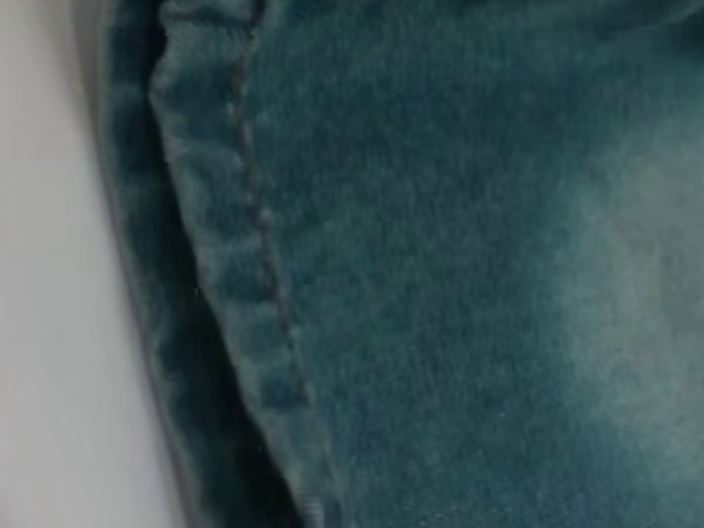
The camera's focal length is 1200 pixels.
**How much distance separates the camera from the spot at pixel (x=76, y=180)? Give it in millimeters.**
172 millimeters.

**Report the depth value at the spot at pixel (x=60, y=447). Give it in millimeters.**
164 millimeters.

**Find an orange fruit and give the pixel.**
Not found.

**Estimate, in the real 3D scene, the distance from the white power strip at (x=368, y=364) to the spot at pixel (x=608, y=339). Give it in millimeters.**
Not in the image.

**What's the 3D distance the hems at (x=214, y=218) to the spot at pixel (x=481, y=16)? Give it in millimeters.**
67 millimeters.

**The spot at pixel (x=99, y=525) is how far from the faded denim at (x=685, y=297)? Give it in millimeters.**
142 millimeters.

